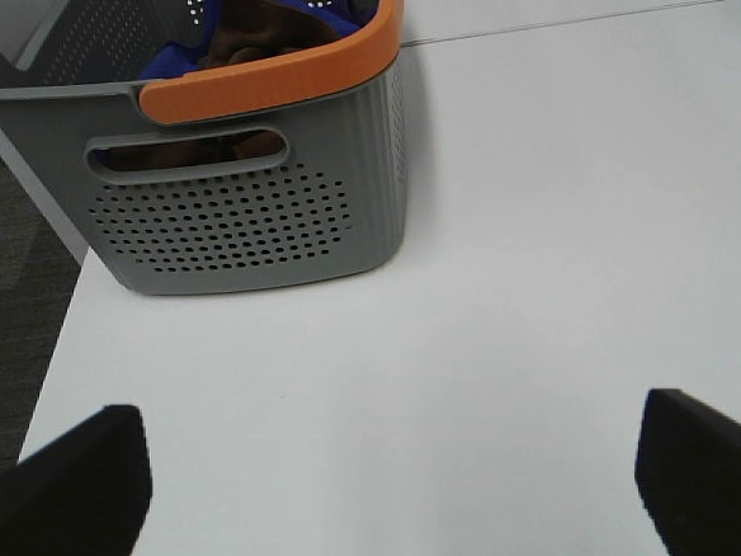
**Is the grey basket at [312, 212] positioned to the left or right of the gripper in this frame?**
Left

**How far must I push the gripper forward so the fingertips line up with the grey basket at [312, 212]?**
0.307 m

